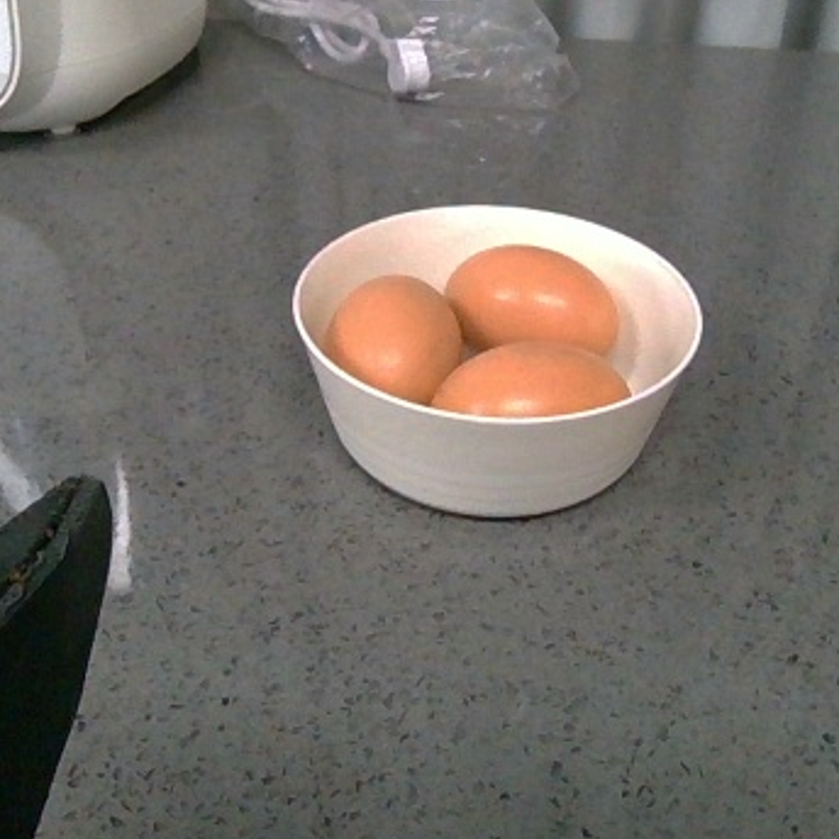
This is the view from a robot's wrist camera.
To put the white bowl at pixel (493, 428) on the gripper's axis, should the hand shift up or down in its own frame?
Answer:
down
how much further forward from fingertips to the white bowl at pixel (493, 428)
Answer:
11.6 cm
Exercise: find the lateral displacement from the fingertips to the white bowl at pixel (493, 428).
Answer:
right: 1.3 cm
